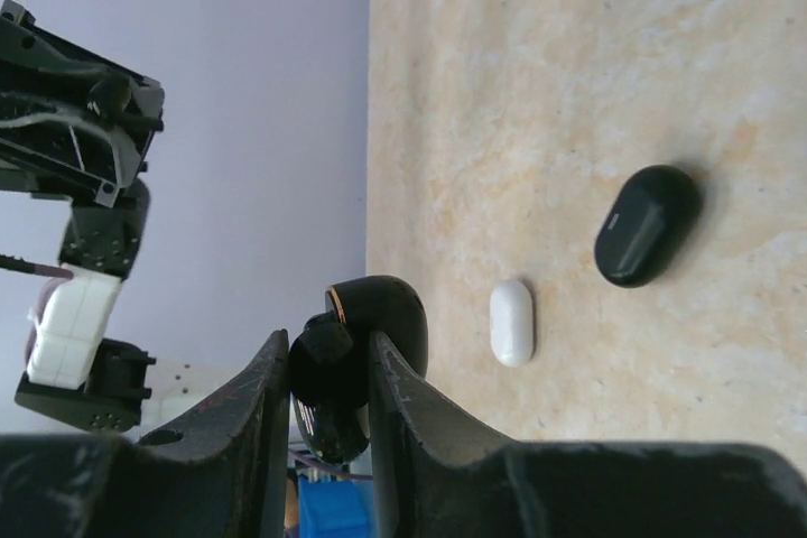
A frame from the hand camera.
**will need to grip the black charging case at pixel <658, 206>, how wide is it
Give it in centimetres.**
3.5 centimetres

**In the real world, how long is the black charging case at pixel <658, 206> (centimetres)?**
6.3 centimetres

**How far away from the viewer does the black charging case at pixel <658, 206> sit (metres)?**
0.227 metres

